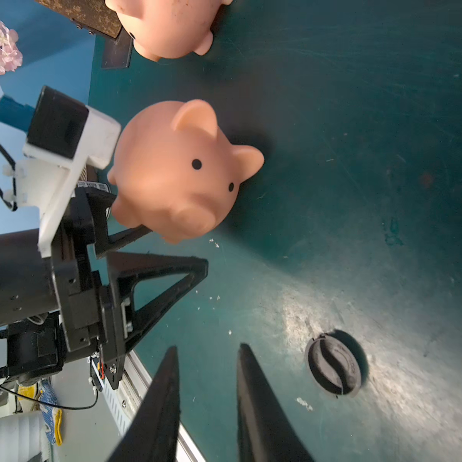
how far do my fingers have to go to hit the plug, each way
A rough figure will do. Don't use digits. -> Nine centimetres to the right, seven centimetres down and five centimetres forward
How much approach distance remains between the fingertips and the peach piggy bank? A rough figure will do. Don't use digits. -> Eleven centimetres
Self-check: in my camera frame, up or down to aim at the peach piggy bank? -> Up
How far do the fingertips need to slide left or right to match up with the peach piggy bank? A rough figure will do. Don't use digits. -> Two centimetres to the left
